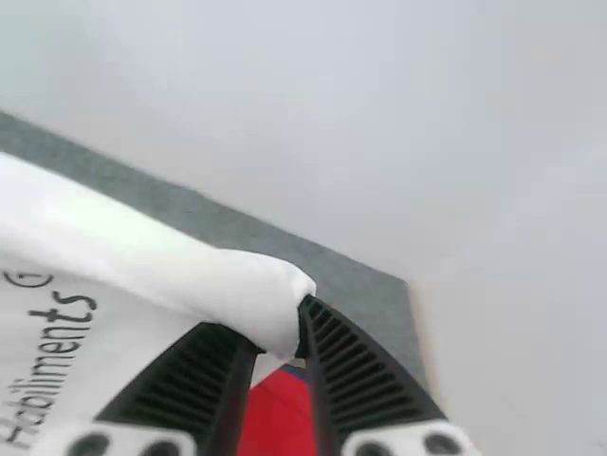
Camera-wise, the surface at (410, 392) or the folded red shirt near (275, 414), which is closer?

The surface at (410, 392)

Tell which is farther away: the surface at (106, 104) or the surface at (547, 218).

The surface at (547, 218)

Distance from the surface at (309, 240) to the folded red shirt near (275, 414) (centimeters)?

~28.2 cm

